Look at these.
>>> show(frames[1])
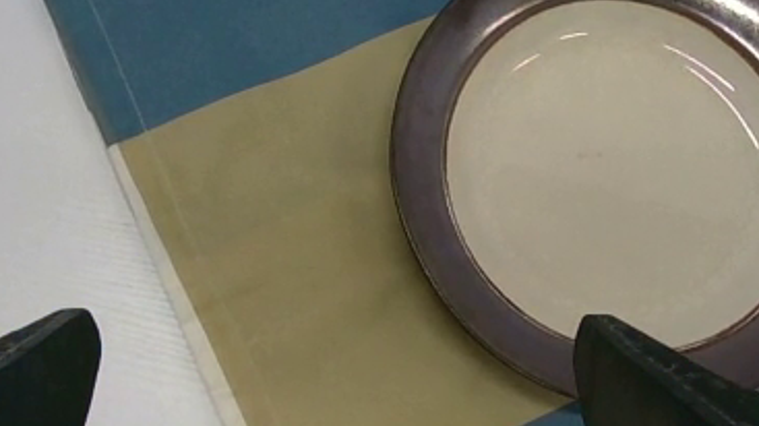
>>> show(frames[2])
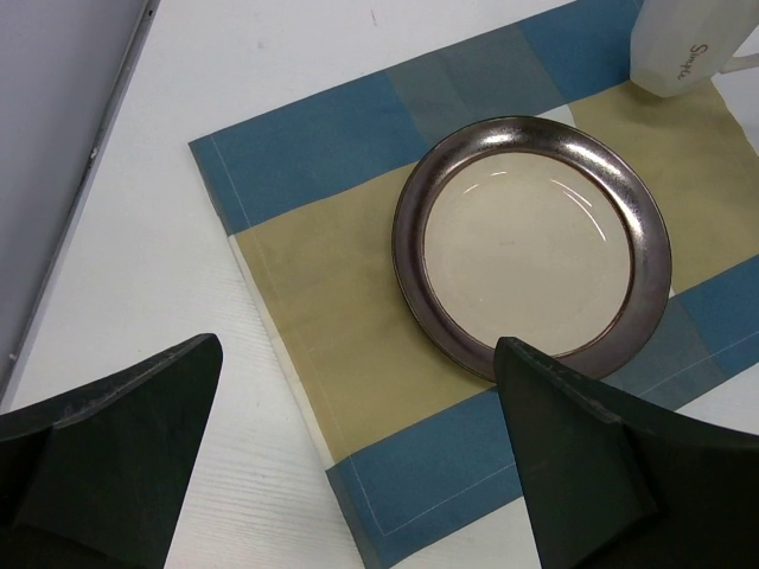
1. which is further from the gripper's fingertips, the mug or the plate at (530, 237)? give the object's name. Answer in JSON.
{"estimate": "mug"}
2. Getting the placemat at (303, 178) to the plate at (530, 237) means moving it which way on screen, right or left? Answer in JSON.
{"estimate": "right"}
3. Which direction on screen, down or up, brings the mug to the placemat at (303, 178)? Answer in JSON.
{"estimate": "down"}
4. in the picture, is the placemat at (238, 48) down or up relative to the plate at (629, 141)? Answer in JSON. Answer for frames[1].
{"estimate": "up"}
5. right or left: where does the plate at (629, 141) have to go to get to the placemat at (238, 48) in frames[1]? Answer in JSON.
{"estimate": "left"}
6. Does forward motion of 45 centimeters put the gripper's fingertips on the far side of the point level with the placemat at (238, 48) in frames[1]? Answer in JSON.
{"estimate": true}
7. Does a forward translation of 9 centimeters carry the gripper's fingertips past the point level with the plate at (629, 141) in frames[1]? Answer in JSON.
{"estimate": false}
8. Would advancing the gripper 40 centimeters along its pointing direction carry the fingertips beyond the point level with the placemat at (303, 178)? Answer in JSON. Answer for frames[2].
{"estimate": true}
